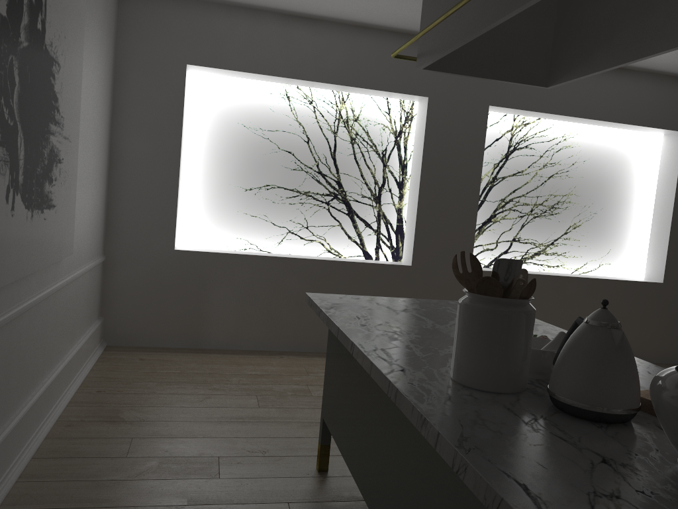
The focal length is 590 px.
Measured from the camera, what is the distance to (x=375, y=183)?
15.6ft

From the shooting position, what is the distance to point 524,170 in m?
5.02

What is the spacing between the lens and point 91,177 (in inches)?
132

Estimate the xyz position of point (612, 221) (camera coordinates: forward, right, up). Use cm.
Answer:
(526, 245, 30)

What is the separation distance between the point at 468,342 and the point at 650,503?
1.72 feet

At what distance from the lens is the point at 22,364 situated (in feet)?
7.50

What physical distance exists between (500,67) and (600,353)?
86 cm

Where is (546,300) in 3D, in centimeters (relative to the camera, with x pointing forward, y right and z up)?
(473, 167, -37)

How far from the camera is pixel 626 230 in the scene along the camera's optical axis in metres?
5.30

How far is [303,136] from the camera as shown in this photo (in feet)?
15.1

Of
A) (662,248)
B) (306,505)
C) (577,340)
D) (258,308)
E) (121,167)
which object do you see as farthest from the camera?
(662,248)

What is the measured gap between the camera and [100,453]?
2409mm

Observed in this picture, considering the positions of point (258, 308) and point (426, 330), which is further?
point (258, 308)

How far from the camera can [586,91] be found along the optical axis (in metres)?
4.62

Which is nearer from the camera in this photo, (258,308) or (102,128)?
(102,128)

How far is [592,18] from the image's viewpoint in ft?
4.88

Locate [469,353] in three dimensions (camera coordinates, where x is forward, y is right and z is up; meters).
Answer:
(1.30, 0.29, -0.22)

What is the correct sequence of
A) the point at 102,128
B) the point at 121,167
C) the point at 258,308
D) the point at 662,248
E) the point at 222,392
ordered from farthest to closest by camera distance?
the point at 662,248 > the point at 258,308 > the point at 121,167 > the point at 102,128 > the point at 222,392

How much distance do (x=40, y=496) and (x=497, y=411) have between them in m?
1.70

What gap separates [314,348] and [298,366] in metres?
0.44

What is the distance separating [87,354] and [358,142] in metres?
2.52

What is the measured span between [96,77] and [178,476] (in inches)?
88.5

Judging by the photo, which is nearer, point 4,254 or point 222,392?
point 4,254
